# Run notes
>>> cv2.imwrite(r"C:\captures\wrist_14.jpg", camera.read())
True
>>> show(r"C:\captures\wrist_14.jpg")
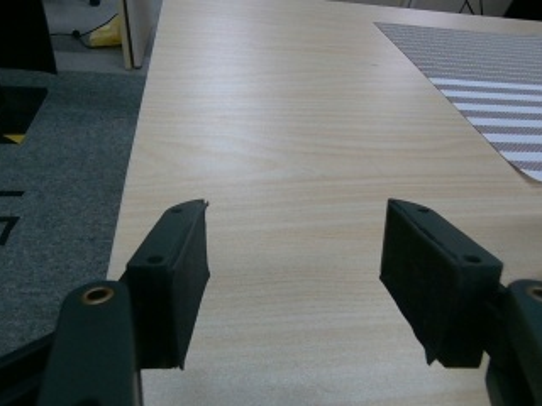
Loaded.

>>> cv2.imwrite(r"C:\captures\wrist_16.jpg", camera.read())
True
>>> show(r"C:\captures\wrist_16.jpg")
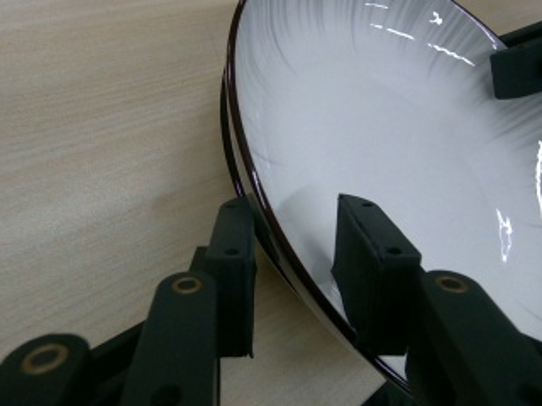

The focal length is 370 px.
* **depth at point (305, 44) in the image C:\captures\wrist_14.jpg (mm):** 365
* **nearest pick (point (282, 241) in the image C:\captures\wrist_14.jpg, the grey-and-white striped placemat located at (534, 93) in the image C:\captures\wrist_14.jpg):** point (282, 241) in the image C:\captures\wrist_14.jpg
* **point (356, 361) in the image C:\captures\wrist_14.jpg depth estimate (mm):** 139
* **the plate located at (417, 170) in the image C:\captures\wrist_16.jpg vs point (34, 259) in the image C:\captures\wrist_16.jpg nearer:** point (34, 259) in the image C:\captures\wrist_16.jpg
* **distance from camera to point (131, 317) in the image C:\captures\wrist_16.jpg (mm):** 124
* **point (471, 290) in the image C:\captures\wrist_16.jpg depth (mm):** 68
